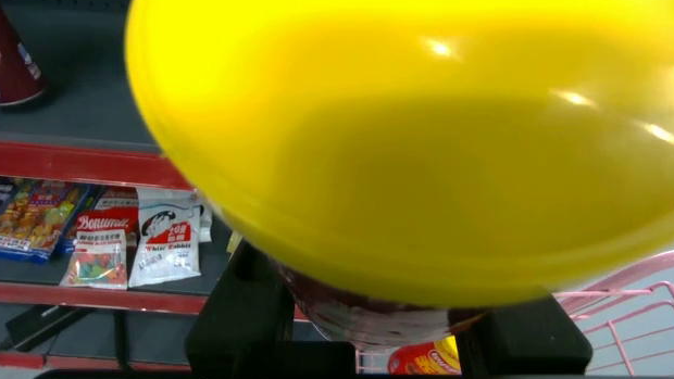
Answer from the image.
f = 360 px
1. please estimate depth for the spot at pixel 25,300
0.720 m
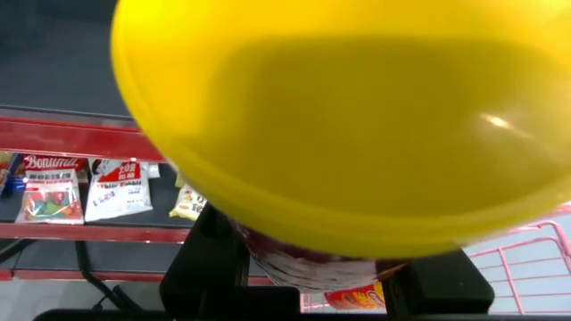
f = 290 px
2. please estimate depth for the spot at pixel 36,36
0.328 m
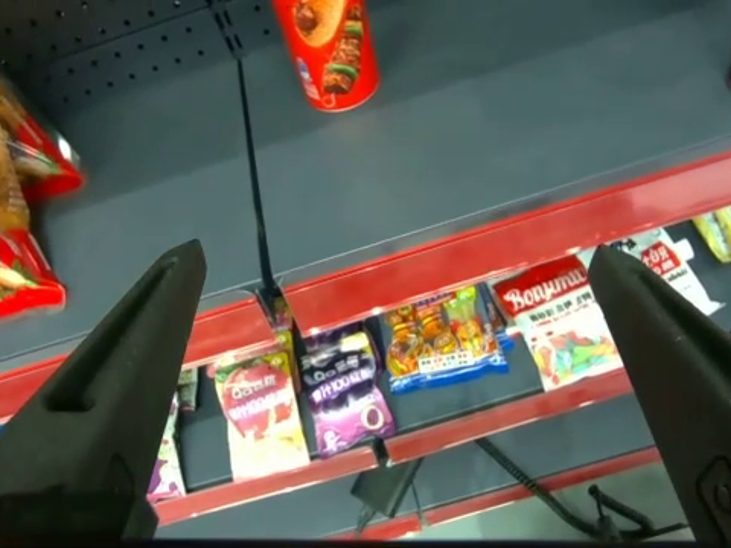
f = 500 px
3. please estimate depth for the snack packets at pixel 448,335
0.687 m
